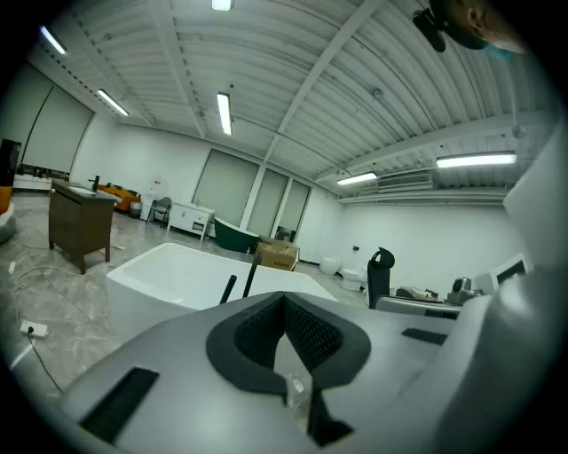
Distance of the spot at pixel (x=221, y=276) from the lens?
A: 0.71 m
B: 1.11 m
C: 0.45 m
B: 1.11 m
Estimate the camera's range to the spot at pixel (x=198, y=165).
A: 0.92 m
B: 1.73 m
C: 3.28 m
C: 3.28 m
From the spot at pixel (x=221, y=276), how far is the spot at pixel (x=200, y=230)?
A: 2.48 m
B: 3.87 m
A: 2.48 m
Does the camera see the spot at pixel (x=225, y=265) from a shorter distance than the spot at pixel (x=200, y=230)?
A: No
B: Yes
B: Yes
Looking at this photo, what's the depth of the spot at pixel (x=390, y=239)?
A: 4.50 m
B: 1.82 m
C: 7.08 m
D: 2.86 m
D: 2.86 m
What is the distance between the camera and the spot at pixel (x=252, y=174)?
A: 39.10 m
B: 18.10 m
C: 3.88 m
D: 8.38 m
C: 3.88 m
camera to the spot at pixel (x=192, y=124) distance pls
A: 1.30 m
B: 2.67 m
B: 2.67 m
